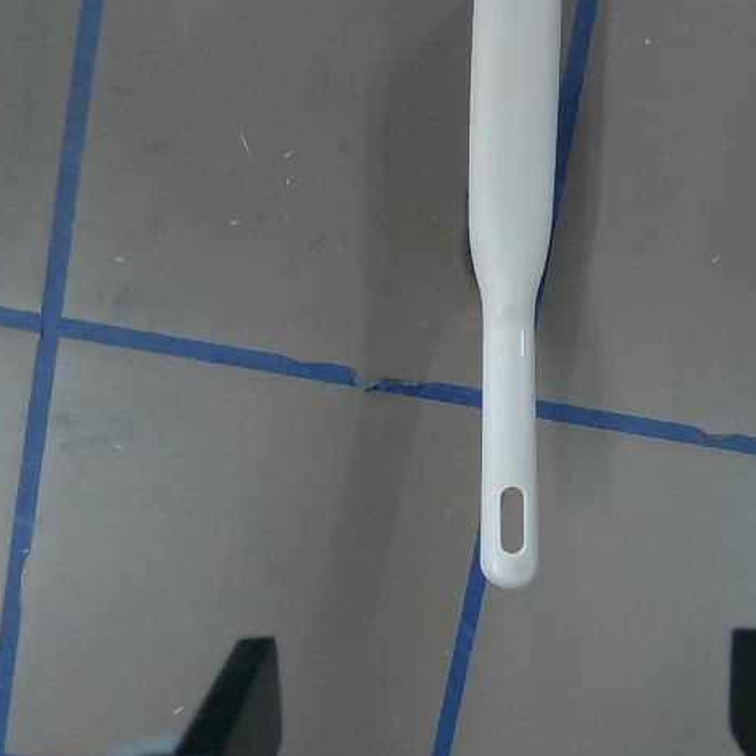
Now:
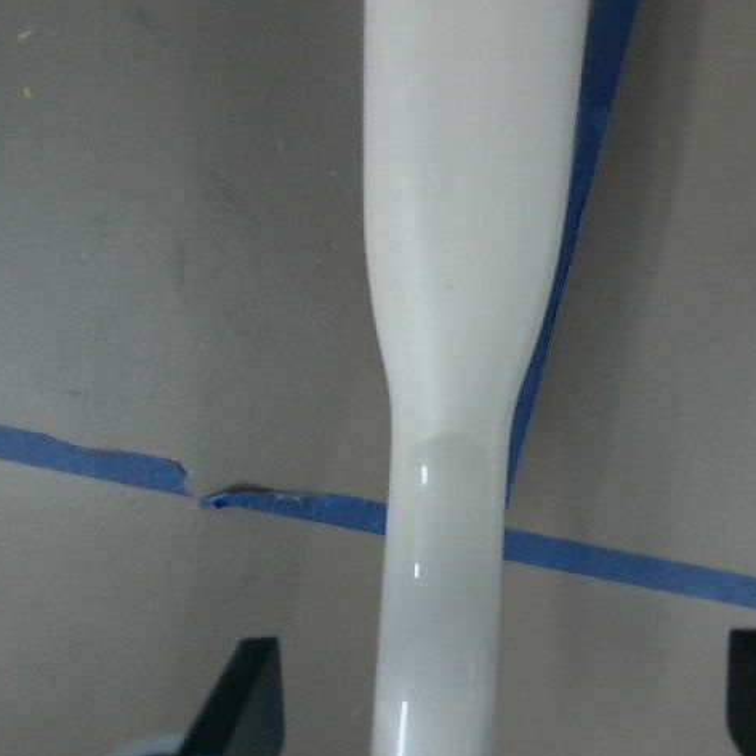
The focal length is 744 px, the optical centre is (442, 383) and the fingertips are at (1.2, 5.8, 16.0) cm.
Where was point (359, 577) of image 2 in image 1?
[446, 431]
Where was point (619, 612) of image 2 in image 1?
[586, 445]
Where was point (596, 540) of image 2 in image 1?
[572, 402]
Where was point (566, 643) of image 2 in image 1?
[559, 466]
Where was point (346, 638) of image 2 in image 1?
[439, 470]
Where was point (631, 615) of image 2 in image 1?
[593, 446]
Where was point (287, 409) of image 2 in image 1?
[411, 333]
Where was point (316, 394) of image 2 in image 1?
[424, 329]
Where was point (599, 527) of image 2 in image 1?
[572, 395]
